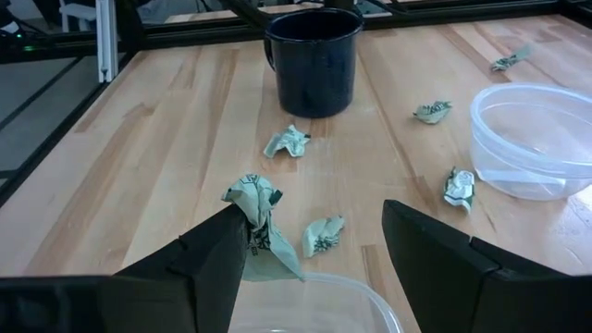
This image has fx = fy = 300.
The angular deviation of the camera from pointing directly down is 46 degrees.
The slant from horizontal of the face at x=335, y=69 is 88 degrees.
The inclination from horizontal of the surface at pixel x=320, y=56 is 85 degrees.
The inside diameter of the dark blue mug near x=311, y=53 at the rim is 0.085 meters.
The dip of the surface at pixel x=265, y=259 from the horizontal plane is 77 degrees.
